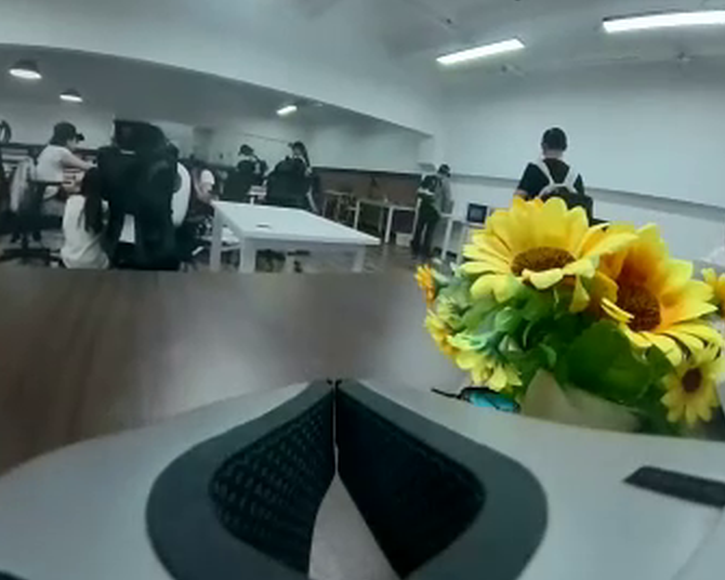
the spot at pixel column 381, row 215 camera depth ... 222 inches.
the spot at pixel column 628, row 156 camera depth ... 120 inches.
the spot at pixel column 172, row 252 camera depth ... 66 inches.
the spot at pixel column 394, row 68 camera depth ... 170 inches.
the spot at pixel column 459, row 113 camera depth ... 186 inches.
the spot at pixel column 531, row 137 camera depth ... 155 inches.
